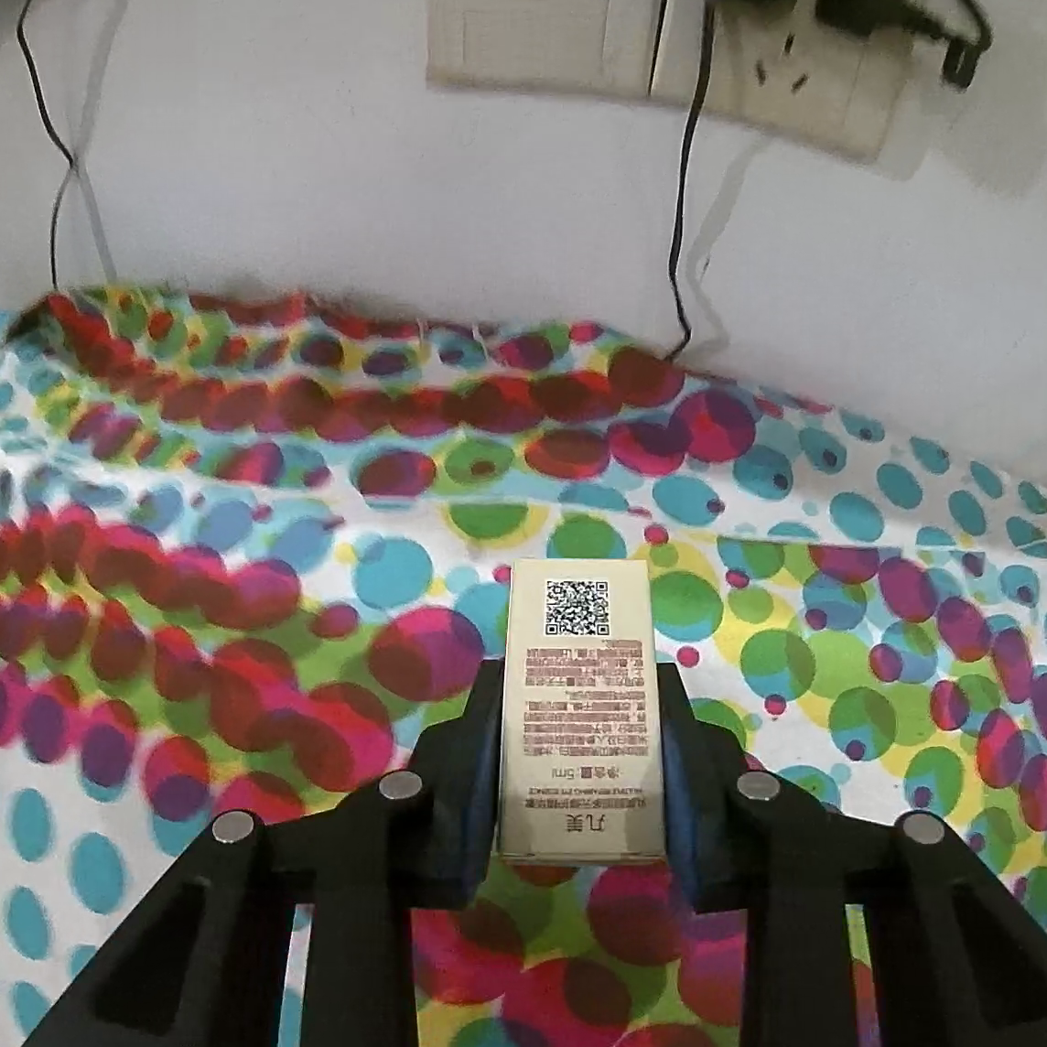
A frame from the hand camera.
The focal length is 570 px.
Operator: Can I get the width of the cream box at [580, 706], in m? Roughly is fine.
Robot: 0.03
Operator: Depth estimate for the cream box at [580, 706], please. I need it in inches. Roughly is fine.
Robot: 4
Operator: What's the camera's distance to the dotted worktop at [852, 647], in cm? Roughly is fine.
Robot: 17
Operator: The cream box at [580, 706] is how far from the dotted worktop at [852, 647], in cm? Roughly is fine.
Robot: 11
